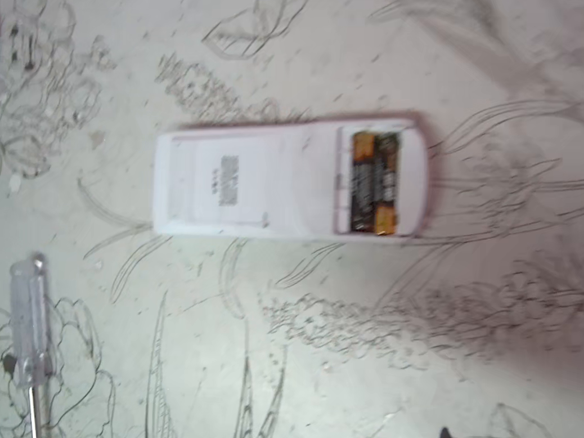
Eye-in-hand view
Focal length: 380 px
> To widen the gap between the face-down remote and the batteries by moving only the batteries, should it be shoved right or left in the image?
right
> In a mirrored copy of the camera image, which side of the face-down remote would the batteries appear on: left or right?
left
